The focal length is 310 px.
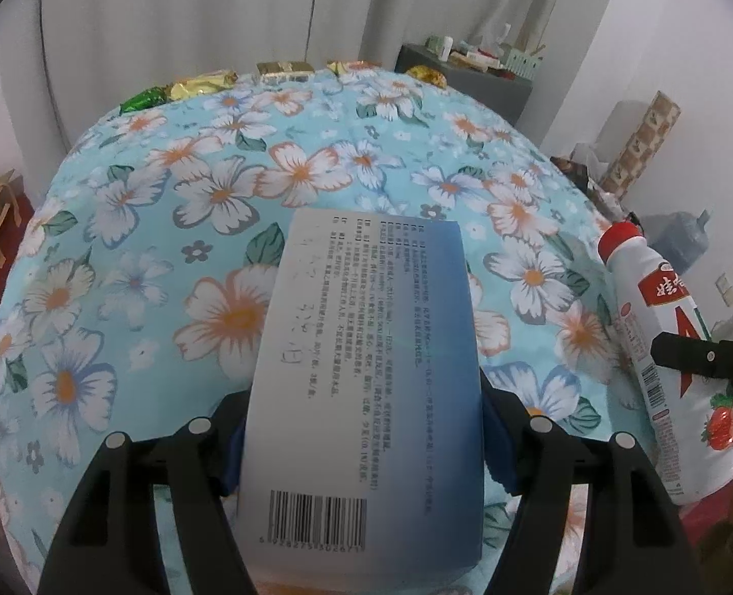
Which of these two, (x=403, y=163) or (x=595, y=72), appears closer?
(x=403, y=163)

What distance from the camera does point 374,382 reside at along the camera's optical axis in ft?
0.297

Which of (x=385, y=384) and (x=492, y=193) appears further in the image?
(x=492, y=193)

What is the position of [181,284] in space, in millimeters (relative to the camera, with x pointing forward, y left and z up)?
(142, 96, 6)

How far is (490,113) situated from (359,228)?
1.251 feet

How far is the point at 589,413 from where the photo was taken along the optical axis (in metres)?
0.136

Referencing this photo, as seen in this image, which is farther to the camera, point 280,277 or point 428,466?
point 280,277

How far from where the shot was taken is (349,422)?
0.271 ft

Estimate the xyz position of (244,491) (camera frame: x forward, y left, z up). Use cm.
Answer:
(6.8, 3.3, -5.2)

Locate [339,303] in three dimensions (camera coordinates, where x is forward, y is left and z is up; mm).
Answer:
(102, 9, -2)

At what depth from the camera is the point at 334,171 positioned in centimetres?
21.3

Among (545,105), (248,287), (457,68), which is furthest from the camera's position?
(545,105)

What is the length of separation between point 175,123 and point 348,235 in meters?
0.253

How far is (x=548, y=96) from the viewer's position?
105.4cm

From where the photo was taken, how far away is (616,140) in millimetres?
1193

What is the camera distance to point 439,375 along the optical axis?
3.72 inches

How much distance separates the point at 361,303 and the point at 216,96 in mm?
321

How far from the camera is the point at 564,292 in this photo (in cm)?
18.6

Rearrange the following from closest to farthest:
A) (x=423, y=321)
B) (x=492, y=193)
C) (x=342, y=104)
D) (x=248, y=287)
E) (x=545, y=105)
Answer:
(x=423, y=321) → (x=248, y=287) → (x=492, y=193) → (x=342, y=104) → (x=545, y=105)

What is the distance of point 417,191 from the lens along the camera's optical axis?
0.701 feet

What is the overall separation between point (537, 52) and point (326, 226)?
153.6 centimetres

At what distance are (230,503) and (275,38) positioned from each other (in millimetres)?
1089

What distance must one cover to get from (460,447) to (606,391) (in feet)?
0.448
